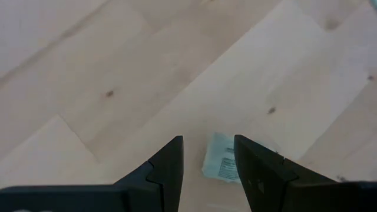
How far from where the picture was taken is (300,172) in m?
0.063

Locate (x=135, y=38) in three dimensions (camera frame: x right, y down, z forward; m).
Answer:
(-0.042, -0.053, 0.144)

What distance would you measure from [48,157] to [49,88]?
0.158ft

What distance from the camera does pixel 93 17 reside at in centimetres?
14.6

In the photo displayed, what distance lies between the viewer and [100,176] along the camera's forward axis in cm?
12.6

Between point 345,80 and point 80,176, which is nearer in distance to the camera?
point 80,176

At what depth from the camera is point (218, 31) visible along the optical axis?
0.149 metres

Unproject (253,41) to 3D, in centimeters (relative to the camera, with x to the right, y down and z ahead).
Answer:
(5.0, -5.2, 14.9)

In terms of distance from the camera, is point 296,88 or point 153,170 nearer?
point 153,170

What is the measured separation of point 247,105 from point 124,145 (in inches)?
3.61

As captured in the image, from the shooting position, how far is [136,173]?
0.213 ft

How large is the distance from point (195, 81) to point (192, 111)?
2.2cm

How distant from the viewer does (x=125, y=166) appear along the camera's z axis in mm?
128

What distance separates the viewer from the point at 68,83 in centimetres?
13.6

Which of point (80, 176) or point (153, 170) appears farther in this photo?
point (80, 176)

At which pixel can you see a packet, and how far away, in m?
[223,160], 0.126 m

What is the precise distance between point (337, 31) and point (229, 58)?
0.095 metres

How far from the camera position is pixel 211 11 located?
0.152 metres
